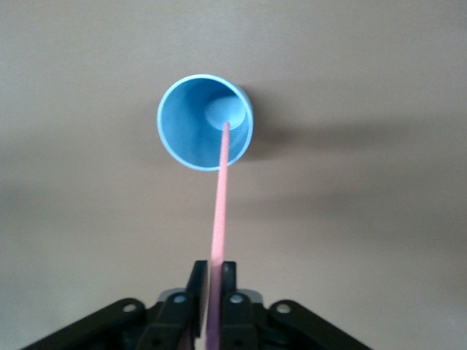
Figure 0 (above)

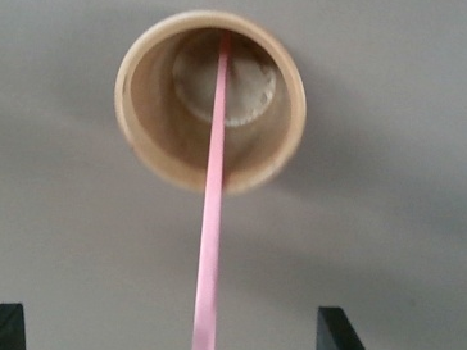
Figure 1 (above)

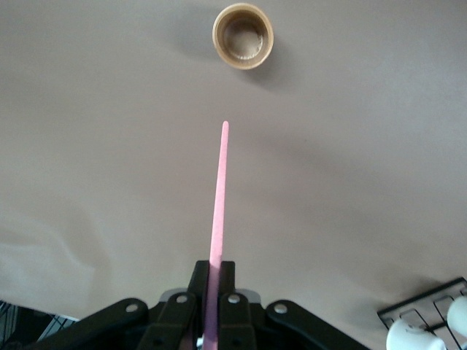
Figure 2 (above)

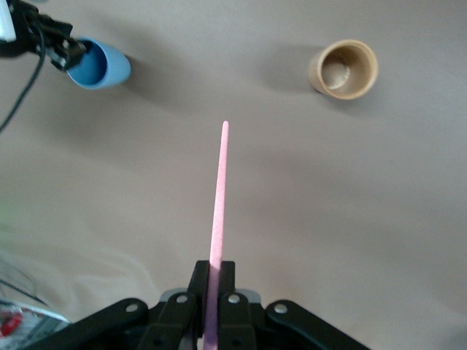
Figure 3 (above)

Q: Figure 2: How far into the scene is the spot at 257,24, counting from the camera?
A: 42.9 cm
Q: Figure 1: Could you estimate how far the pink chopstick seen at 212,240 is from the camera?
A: 19.8 cm
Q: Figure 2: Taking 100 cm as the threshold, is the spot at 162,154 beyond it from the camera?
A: no
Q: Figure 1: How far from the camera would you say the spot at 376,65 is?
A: 32.0 cm
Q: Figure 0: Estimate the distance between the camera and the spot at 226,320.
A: 10.0 cm
